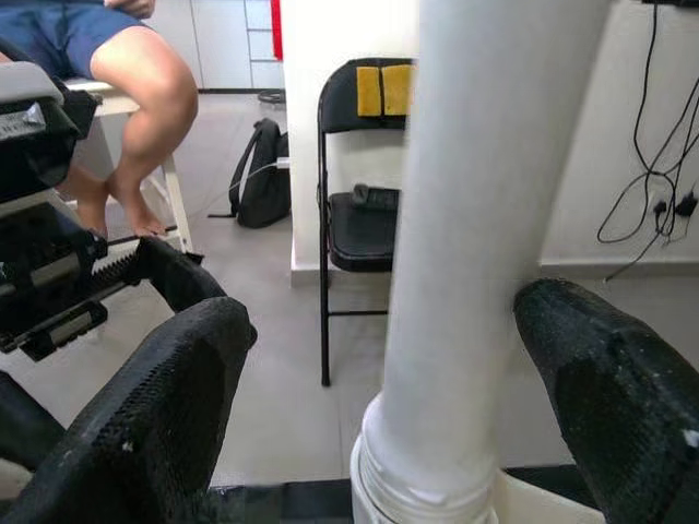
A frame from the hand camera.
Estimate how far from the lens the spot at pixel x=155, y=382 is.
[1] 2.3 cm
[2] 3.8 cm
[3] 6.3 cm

3

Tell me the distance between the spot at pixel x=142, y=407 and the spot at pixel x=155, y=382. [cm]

0.4 cm

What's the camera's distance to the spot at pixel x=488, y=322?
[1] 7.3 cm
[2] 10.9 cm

2

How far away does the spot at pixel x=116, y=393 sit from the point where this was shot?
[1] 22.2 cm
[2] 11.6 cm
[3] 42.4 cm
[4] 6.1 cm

4

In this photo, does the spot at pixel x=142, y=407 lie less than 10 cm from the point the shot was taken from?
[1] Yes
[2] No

1

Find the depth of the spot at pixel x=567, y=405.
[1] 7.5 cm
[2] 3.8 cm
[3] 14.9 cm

1

